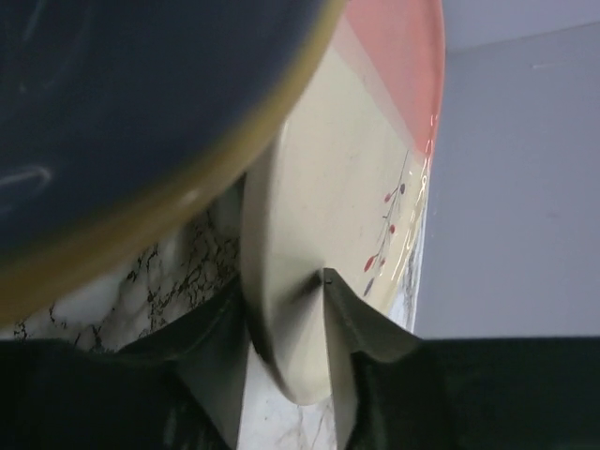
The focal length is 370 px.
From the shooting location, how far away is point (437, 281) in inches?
16.94

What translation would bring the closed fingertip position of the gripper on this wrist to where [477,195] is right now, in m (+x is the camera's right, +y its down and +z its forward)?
(0.209, -0.056, 0.276)

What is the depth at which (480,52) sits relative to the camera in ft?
1.501

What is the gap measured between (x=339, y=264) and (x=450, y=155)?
33.8cm

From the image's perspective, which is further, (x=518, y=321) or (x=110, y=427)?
(x=518, y=321)

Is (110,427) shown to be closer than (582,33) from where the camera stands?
Yes

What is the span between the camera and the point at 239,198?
18.3 cm

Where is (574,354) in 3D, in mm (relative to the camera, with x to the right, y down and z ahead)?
(25, 12, 33)

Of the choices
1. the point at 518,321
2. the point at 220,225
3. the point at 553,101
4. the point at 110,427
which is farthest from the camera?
the point at 553,101

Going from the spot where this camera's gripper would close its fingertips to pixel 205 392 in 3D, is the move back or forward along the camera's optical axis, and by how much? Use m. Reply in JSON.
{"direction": "back", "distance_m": 0.069}

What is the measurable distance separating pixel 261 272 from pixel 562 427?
100 mm

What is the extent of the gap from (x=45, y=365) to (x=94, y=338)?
0.353ft

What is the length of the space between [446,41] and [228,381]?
1.621ft

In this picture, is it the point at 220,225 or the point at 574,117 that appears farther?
the point at 574,117

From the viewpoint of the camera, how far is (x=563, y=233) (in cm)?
36.9

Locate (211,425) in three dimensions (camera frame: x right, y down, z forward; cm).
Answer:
(-2.1, 4.6, 8.4)

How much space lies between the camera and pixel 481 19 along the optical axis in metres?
0.413

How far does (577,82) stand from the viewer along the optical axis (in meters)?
0.391

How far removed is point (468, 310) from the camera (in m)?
0.405

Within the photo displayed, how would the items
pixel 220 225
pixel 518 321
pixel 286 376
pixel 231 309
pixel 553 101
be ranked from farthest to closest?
pixel 553 101
pixel 518 321
pixel 220 225
pixel 286 376
pixel 231 309

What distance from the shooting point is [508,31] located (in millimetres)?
424

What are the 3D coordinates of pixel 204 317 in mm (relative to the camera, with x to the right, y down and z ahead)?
(-25, 23, 93)

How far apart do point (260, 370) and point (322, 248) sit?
8.9 centimetres

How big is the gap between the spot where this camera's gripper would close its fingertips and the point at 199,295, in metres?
0.045

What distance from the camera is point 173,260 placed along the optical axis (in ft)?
0.505

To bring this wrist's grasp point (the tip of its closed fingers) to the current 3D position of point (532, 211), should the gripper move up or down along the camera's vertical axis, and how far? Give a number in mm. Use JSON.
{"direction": "up", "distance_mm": 36}

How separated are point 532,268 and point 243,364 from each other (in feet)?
1.182
